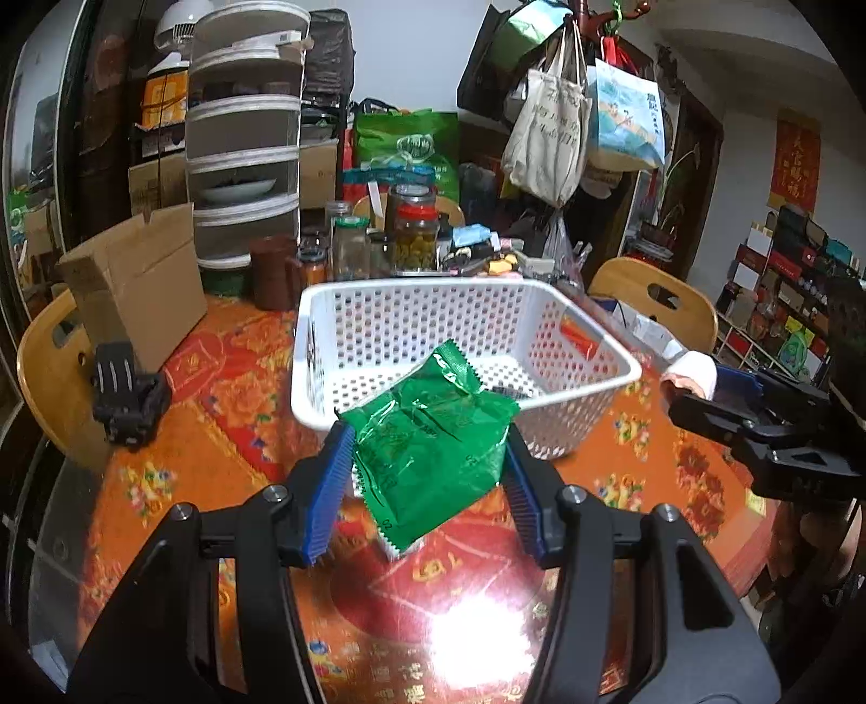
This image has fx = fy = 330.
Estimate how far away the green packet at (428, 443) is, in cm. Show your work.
Real size ~ 5.9 cm
Edges: (361, 490), (499, 394)
Apparent size = sqrt((499 - 361)**2 + (490 - 394)**2) = 168 px
Depth = focal length * real size / apparent size = 330 * 5.9 / 168 = 11.6 cm
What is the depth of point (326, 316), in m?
0.36
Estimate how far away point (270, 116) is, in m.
0.43
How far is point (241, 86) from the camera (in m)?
0.41
